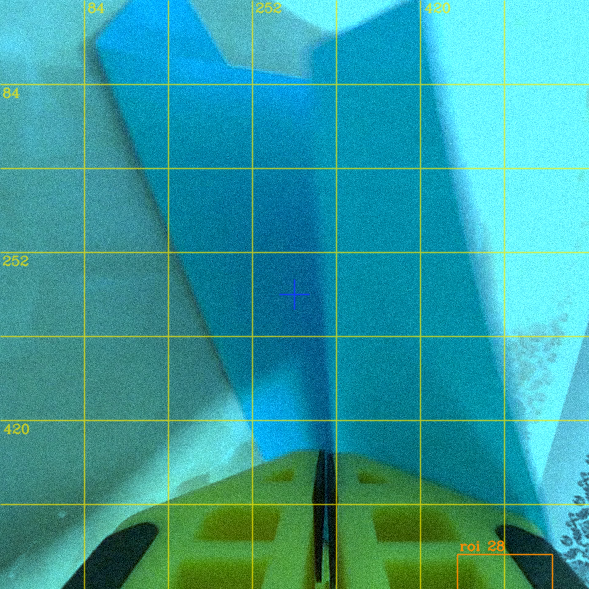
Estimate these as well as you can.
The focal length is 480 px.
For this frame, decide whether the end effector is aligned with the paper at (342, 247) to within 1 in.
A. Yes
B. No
B

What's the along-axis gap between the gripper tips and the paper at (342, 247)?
0.5 in.

